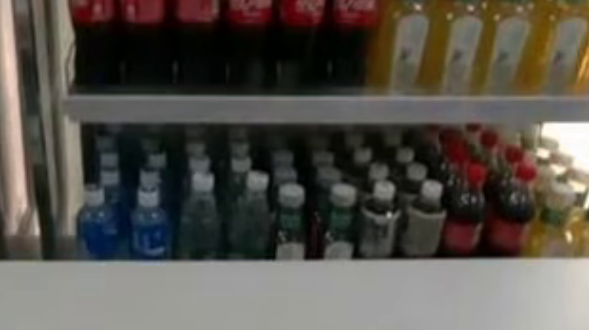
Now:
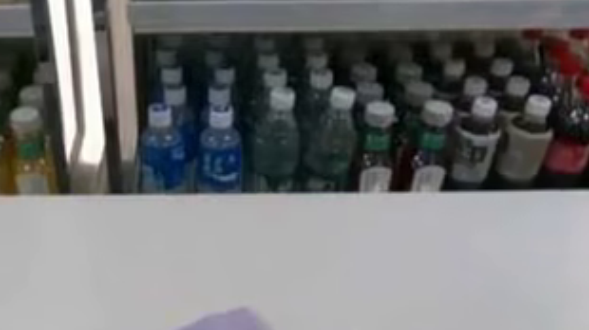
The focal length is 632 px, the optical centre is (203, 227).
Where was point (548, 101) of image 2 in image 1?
[439, 185]
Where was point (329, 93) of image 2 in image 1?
[246, 177]
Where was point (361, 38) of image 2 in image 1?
[283, 129]
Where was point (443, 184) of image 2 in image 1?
[353, 258]
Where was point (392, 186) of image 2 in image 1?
[308, 258]
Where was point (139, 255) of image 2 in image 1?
[0, 306]
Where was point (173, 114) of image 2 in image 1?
[106, 194]
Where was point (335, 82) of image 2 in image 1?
[253, 167]
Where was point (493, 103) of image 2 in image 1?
[391, 186]
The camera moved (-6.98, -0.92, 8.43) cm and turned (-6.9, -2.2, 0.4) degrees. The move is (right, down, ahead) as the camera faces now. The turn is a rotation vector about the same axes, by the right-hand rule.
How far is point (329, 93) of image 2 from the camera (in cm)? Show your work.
Same point in image 1: (246, 177)
Lens distortion: small
Without the rotation = (246, 177) rotated by (6.9, 2.2, -0.4) degrees = (271, 99)
Shift in x = 271 - 329 = -58 px
Pixels from centre = 271 - 203 = 68 px
Depth = (focal length × move right - pixels from centre × move ahead) / shift = (632 × (-6.98) - 68 × 8.43) / (-58) = (-4411.36 - 573.24) / (-58) = -4984.6 / (-58) = 85.9 cm
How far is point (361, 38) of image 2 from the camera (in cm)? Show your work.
Same point in image 1: (283, 129)
Lens distortion: small
Without the rotation = (283, 129) rotated by (6.9, 2.2, -0.4) degrees = (309, 48)
Shift in x = 309 - 361 = -52 px
Pixels from centre = 309 - 203 = 106 px
Depth = (focal length × move right - pixels from centre × move ahead) / shift = (632 × (-6.98) - 106 × 8.43) / (-52) = (-4411.36 - 893.58) / (-52) = -5304.94 / (-52) = 102.0 cm
